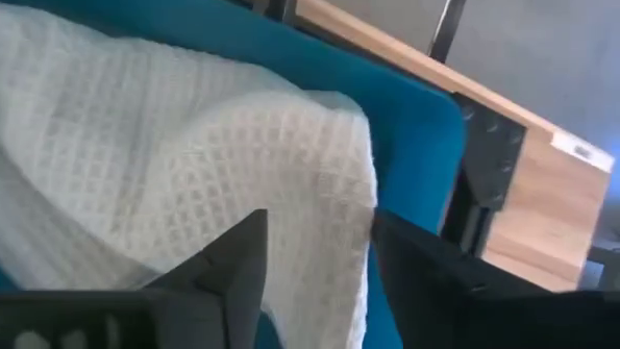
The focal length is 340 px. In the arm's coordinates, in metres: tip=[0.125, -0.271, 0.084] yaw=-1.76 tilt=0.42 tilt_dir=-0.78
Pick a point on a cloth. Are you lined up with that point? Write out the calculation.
Cloth: pixel (130, 139)
Going straight down, the gripper lands at: (317, 218)
Offset right in the image ≈ -0.069 m
Offset up in the image ≈ 0.029 m
Image right, in the arm's axes = (cos(yaw), sin(yaw)) = (cos(-1.76), sin(-1.76)) = (-0.188, -0.982)
Image up, in the arm's axes = (-sin(yaw), cos(yaw)) = (0.982, -0.188)
Move = offset right * image right + offset up * image up = -0.069 * (-0.188, -0.982) + 0.029 * (0.982, -0.188) = (0.041, 0.062) m
Target = tip + move = (0.125, -0.271) + (0.041, 0.062) = (0.166, -0.209) m
Length of the move = sqrt(0.041^2 + 0.062^2) = 0.074 m
Lined up (within 0.02 m)? 0.074 >= 0.02, so no
